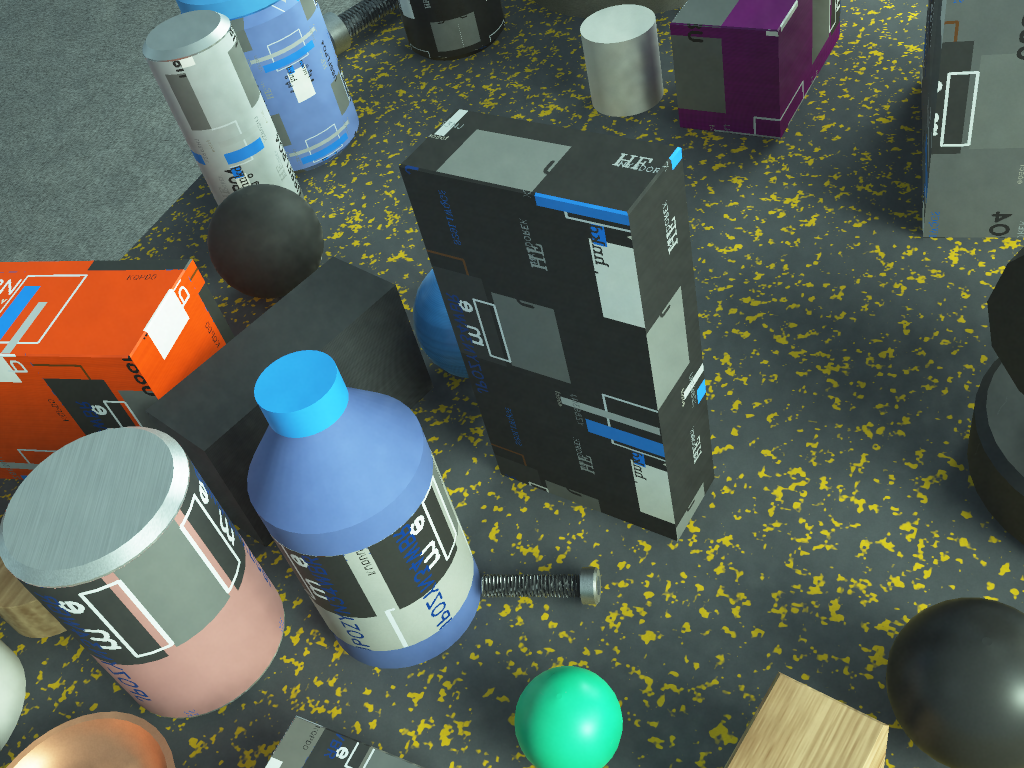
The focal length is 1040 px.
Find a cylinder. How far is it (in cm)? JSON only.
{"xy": [622, 60], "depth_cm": 65.9}
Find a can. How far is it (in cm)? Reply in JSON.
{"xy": [144, 570], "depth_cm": 37.3}
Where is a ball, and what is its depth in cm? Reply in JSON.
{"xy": [568, 719], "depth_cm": 36.6}
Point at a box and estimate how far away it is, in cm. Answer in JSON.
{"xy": [749, 61], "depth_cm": 60.8}
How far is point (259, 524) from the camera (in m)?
0.49
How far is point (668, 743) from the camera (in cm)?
39.2
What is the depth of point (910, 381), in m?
0.49
